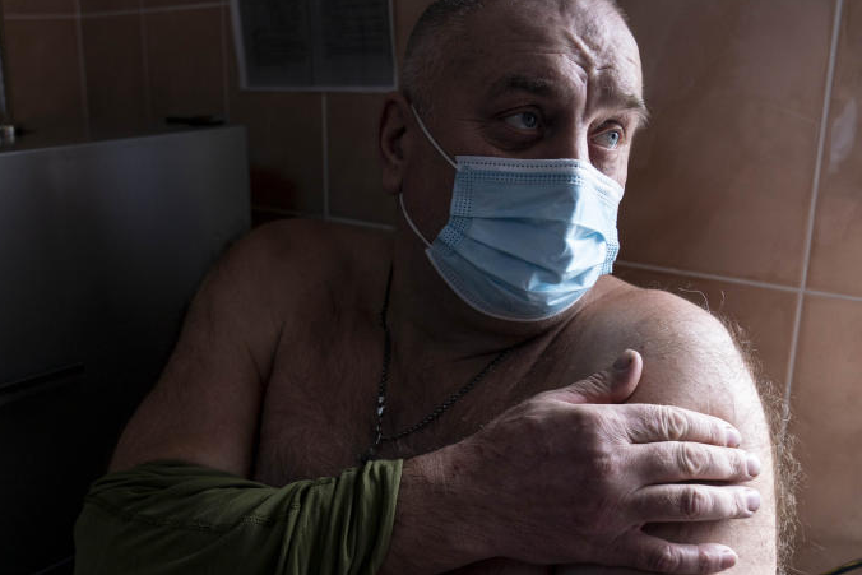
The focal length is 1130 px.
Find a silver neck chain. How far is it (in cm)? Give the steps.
Location: (385, 378)
Edge pixels: (365, 462), (393, 268)
Apparent size = sqrt((393 - 365)^2 + (462 - 268)^2) = 196 px
True size: about 14.2 cm
Distance from the camera = focal length * true size / apparent size = 1130 * 14.2 / 196 = 81.9 cm
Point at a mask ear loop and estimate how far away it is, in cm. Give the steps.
Location: (399, 193)
Edge pixels: (413, 105), (415, 233)
Apparent size = sqrt((415 - 413)^2 + (233 - 105)^2) = 128 px
True size: about 9.7 cm
Distance from the camera = focal length * true size / apparent size = 1130 * 9.7 / 128 = 85.6 cm
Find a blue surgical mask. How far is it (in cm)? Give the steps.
Location: (523, 232)
Edge pixels: (411, 227), (617, 232)
Apparent size = sqrt((617 - 411)^2 + (232 - 227)^2) = 206 px
True size: about 13.7 cm
Distance from the camera = focal length * true size / apparent size = 1130 * 13.7 / 206 = 75.2 cm
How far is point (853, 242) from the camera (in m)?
0.78
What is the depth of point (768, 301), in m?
0.82
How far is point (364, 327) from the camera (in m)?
0.88
